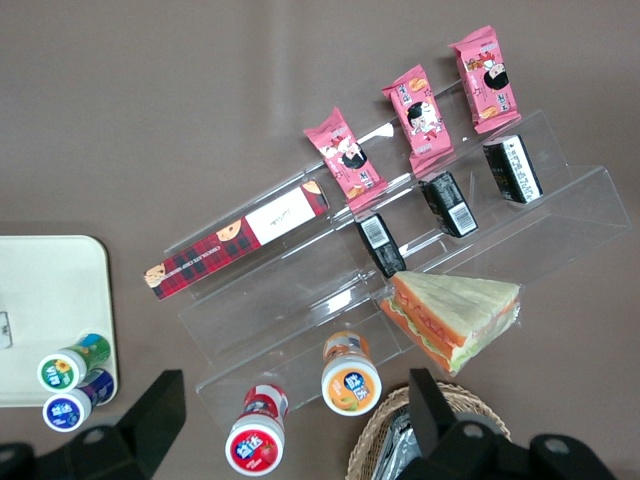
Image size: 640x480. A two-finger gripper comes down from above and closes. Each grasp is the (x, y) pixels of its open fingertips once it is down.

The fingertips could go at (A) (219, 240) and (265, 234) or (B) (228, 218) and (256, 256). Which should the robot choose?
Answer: B

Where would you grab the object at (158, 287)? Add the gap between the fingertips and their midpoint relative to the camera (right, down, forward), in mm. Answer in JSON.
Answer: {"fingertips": [[227, 216], [252, 259]], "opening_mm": 62, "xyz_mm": [-106, -3, 487]}

